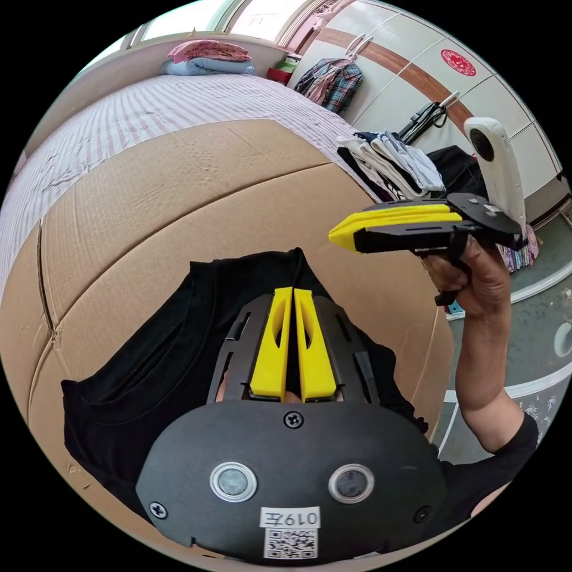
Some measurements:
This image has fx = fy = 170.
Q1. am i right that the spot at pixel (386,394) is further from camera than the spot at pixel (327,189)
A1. No

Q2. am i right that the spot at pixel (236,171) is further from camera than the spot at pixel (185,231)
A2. Yes

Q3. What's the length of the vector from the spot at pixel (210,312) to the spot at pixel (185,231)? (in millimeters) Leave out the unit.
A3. 116

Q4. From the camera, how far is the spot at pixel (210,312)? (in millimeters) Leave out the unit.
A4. 170

